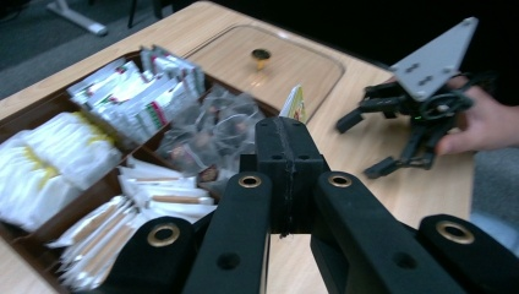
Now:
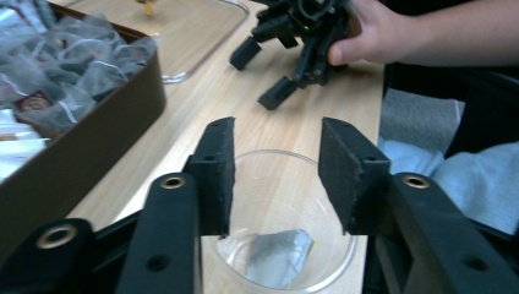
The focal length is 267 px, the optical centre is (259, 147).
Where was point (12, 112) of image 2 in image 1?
[195, 179]
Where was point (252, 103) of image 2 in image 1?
[353, 169]
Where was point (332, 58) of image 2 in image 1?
[440, 151]
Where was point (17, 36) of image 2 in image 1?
[182, 103]
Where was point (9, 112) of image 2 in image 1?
[193, 179]
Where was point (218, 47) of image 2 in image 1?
[320, 106]
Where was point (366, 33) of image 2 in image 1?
[474, 129]
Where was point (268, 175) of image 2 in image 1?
hidden
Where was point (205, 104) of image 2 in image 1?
hidden
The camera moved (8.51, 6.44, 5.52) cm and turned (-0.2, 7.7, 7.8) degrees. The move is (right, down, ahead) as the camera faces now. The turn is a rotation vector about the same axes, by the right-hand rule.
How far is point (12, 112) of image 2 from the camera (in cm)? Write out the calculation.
Match in image 1: (195, 179)
Lens distortion: small
Without the rotation = (195, 179) rotated by (0.2, -7.7, -7.8) degrees = (161, 191)
Parallax in x = 161 - 12 = 149 px
Pixels from centre = 161 - 259 = -98 px
Depth = (focal length · move right - pixels from centre · move ahead) / parallax = (267 · 8.51 - (-98) · 5.52) / 149 = (2272.17 - (-540.96)) / 149 = 2813.13 / 149 = 18.9 cm
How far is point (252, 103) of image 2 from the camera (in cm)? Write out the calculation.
Match in image 1: (353, 169)
Lens distortion: small
Without the rotation = (353, 169) rotated by (0.2, -7.7, -7.8) degrees = (316, 157)
Parallax in x = 316 - 252 = 64 px
Pixels from centre = 316 - 259 = 57 px
Depth = (focal length · move right - pixels from centre · move ahead) / parallax = (267 · 8.51 - 57 · 5.52) / 64 = (2272.17 - 314.64) / 64 = 1957.53 / 64 = 30.6 cm
